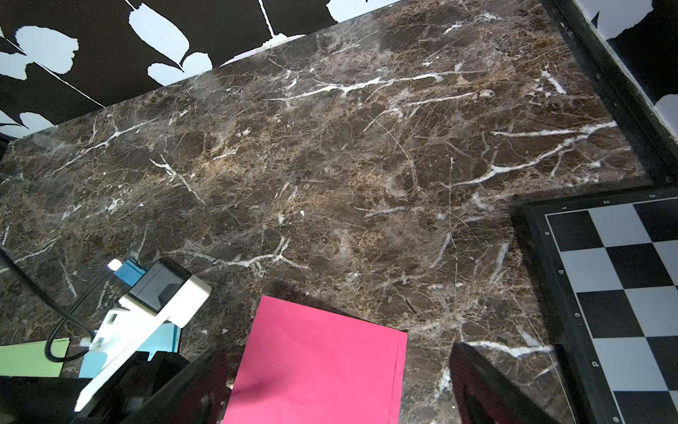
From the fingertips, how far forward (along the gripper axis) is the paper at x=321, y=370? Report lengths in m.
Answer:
Approx. 0.084 m.
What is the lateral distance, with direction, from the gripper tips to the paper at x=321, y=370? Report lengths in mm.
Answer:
15 mm left.
